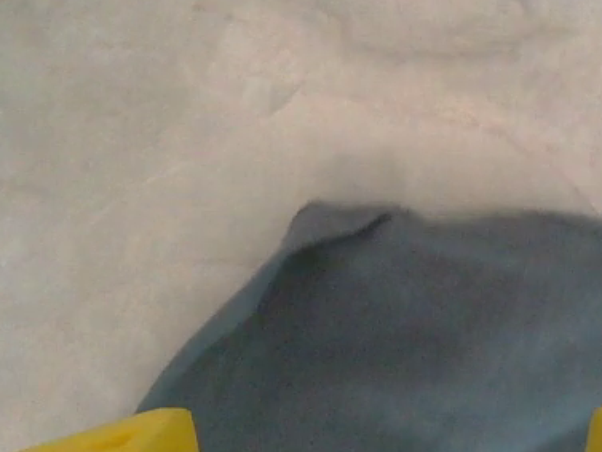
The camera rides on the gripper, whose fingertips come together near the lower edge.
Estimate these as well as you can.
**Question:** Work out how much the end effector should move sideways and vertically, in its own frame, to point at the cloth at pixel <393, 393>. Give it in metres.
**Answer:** 0.001m right, 0.055m down.

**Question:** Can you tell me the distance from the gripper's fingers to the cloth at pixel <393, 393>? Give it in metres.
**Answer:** 0.089m.

